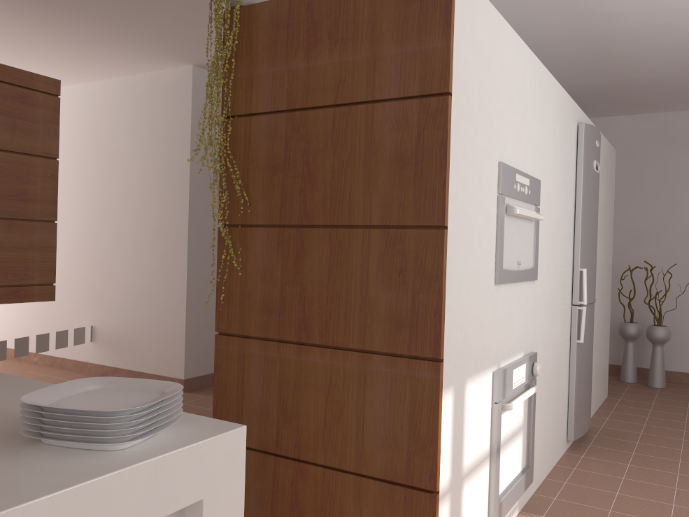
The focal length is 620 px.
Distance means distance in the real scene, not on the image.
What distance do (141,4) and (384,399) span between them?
110 inches

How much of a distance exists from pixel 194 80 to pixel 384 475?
368 centimetres

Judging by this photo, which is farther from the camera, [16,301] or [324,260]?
[16,301]

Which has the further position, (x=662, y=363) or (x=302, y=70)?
(x=662, y=363)

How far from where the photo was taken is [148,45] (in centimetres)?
429

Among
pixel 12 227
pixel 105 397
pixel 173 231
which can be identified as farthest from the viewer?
pixel 173 231

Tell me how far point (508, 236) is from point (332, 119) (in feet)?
2.77

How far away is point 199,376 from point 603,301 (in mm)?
3157

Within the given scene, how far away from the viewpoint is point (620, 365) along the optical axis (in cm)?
593

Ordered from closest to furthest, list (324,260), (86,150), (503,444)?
(324,260) < (503,444) < (86,150)

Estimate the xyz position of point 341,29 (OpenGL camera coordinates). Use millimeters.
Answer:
(-9, 754, -2041)

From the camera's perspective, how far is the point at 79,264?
5.39 m

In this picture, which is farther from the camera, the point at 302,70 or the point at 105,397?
the point at 302,70

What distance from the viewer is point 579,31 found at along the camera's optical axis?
149 inches

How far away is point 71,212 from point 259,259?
12.7 ft

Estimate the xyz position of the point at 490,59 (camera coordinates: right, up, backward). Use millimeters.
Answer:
(513, 697, -2172)

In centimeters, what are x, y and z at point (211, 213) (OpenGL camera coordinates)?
(-106, 36, -495)

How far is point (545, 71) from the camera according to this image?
2.87m

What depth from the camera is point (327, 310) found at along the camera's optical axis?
6.78 feet

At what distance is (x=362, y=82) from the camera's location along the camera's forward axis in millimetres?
2000

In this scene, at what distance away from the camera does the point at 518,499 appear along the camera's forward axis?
2.61 metres

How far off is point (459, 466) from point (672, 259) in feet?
15.1

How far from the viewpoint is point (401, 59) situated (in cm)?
193
